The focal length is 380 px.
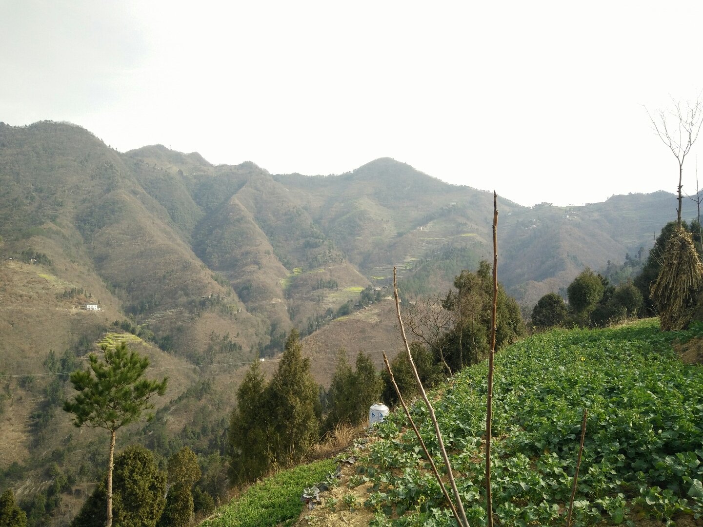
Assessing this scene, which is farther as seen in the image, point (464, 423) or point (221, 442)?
point (221, 442)

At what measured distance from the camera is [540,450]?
515cm

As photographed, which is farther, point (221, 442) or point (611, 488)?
point (221, 442)

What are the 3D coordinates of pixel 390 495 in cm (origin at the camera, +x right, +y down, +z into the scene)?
(49, 290, 481)

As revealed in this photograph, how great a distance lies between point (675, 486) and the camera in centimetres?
359

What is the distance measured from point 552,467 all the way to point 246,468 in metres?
13.8

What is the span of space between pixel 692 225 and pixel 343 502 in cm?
3173

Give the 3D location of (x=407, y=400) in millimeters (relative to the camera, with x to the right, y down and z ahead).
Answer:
(2450, 6008, 16781)

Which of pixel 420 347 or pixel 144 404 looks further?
pixel 420 347

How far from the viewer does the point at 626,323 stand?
18125 mm

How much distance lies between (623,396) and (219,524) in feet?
24.2

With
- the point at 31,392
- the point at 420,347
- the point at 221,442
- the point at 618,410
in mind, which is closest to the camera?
the point at 618,410

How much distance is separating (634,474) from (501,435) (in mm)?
2251

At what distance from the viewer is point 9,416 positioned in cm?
5941

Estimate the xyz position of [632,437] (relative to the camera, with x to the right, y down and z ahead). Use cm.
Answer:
(326, 202, 446)

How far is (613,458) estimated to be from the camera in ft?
14.0

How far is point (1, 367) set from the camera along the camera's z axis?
64.7 metres

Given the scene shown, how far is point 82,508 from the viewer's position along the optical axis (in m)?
15.9

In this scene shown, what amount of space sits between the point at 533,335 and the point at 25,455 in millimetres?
68854

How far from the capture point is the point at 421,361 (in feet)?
74.1

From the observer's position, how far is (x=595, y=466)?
400cm

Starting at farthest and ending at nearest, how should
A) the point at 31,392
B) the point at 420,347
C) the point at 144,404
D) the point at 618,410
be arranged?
the point at 31,392
the point at 420,347
the point at 144,404
the point at 618,410

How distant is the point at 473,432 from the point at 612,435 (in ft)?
6.89
